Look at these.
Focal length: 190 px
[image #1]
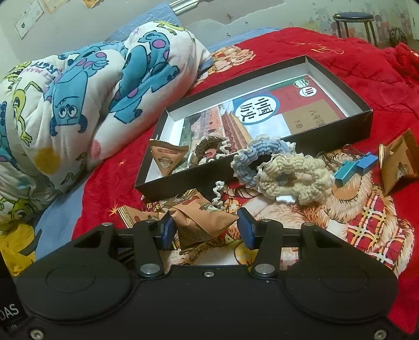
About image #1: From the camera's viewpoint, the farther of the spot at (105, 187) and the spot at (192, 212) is the spot at (105, 187).
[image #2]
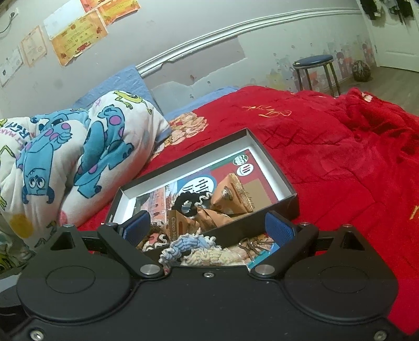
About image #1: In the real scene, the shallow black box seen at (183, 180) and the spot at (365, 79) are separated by 0.345 m, point to point.
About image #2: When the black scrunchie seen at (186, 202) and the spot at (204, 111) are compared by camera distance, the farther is the spot at (204, 111).
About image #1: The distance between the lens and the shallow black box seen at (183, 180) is 0.242 m.
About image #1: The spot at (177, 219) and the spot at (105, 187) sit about 0.303 m from each other.
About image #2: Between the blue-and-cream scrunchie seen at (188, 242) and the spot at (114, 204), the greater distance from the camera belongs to the spot at (114, 204).
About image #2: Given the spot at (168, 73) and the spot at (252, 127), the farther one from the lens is the spot at (168, 73).
